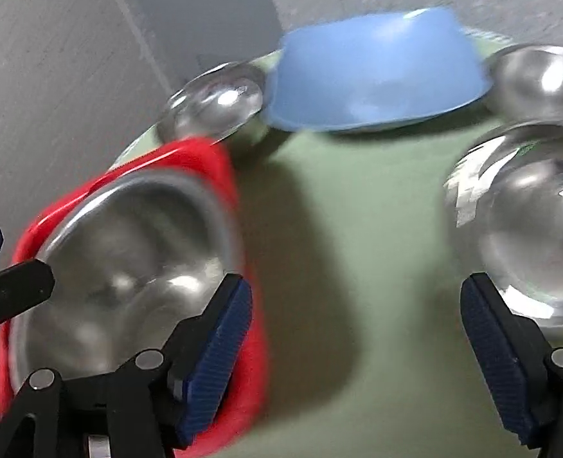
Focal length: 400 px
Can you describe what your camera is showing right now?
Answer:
I see several shiny metal bowls, a red object under one of them and a blue plate-like dish on a green surface, with dark gripper fingers at the edges of the view.
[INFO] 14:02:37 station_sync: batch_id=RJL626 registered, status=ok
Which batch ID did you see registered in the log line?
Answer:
The registered batch ID is RJL626.
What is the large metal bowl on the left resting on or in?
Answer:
A red dish-like object
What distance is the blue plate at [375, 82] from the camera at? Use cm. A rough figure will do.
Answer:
37cm
